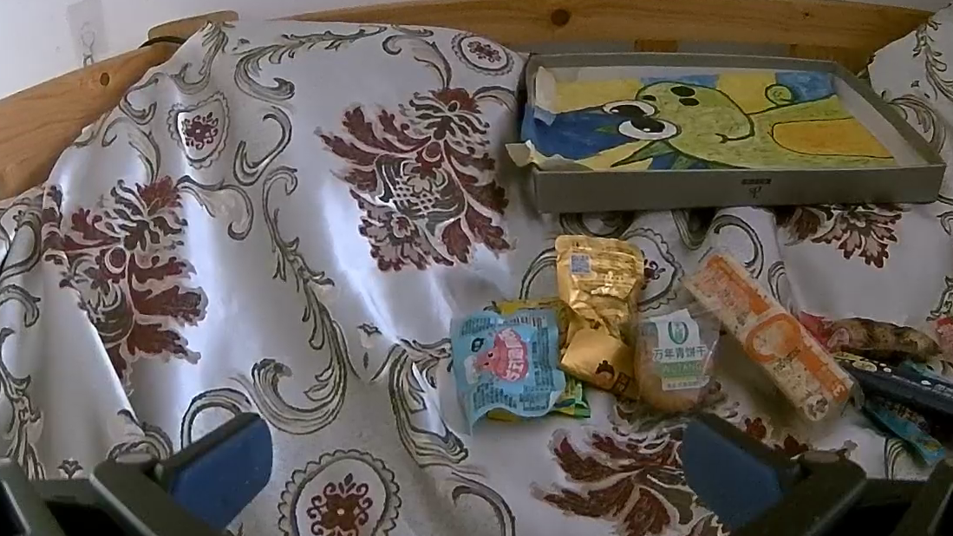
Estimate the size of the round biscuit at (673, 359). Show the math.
True size: about 5.8 cm
Endpoints: (671, 313), (676, 412)
Apparent size = sqrt((676 - 671)^2 + (412 - 313)^2) = 99 px
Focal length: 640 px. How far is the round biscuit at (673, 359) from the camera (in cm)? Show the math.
Depth = focal length * true size / apparent size = 640 * 5.8 / 99 = 37.5 cm
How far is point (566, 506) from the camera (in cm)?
29.0
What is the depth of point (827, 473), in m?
0.086
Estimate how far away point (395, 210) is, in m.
0.465
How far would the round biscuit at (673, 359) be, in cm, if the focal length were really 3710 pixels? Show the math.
Depth = focal length * true size / apparent size = 3710 * 5.8 / 99 = 217.4 cm
